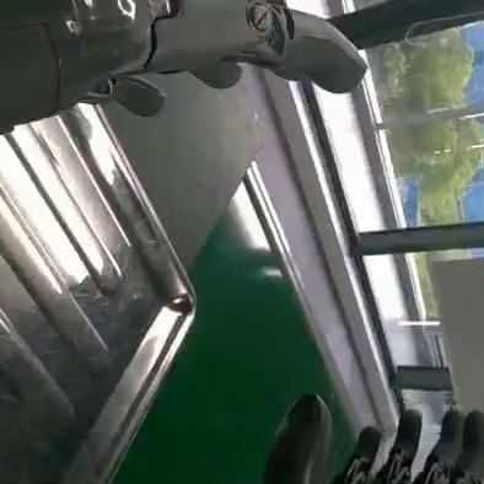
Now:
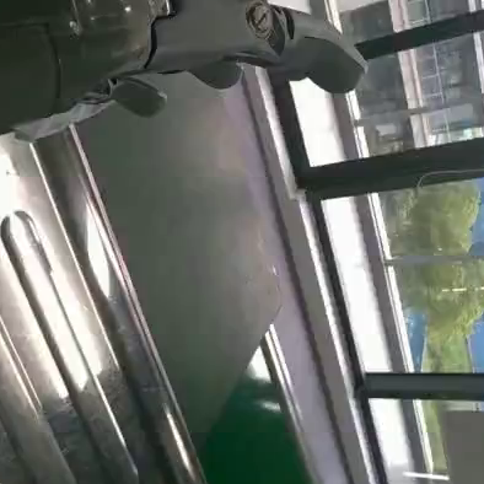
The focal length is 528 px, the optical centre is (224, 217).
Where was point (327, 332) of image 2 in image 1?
[320, 198]
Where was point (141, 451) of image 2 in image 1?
[120, 244]
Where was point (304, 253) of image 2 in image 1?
[294, 121]
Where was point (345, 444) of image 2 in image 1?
[342, 302]
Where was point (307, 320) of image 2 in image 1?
[301, 188]
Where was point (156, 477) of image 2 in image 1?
[138, 269]
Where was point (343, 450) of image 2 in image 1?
[340, 308]
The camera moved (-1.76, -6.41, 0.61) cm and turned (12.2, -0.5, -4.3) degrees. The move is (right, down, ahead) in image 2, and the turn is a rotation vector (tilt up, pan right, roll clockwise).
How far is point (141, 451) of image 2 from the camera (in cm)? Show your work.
Match in image 1: (120, 244)
Lens distortion: small
With the camera's turn undone = (120, 244) rotated by (-12.2, 0.5, 4.3) degrees = (115, 351)
Disparity in y = 351 - 451 = -100 px
Pixels from centre = 351 - 217 = 134 px
Depth = (focal length × move down - pixels from centre × move ahead) / disparity = (528 × (-6.41) - 134 × 0.61) / (-100) = (-3384.48 - 81.74) / (-100) = -3466.22 / (-100) = 34.7 cm
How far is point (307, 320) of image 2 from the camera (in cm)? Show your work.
Match in image 1: (301, 188)
Lens distortion: small
With the camera's turn undone = (301, 188) rotated by (-12.2, 0.5, 4.3) degrees = (304, 307)
Disparity in y = 307 - 320 = -13 px
Pixels from centre = 307 - 217 = 90 px
Depth = (focal length × move down - pixels from centre × move ahead) / disparity = (528 × (-6.41) - 90 × 0.61) / (-13) = (-3384.48 - 54.9) / (-13) = -3439.38 / (-13) = 264.6 cm
